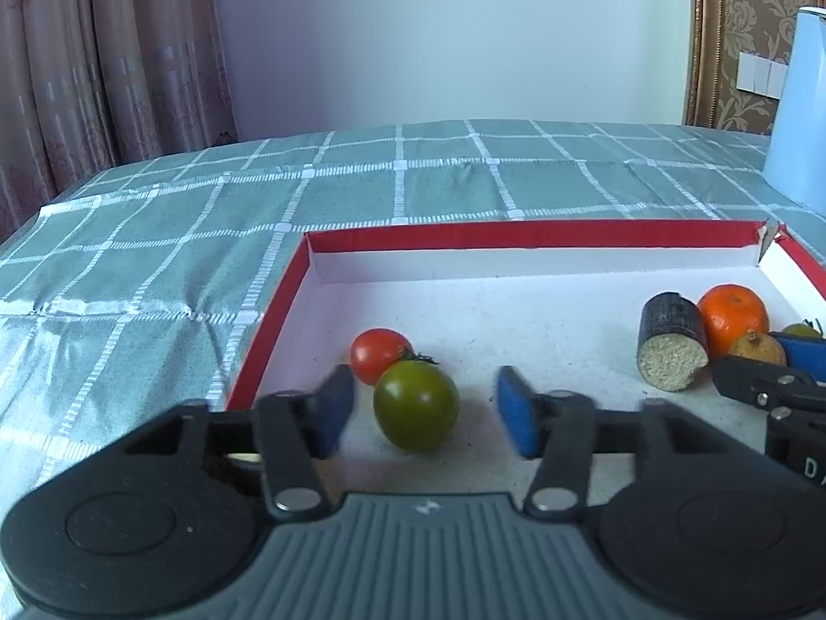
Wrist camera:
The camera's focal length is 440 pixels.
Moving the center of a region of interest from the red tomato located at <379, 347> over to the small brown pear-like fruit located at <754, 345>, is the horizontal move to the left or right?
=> right
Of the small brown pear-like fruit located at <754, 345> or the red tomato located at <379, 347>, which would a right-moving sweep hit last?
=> the small brown pear-like fruit
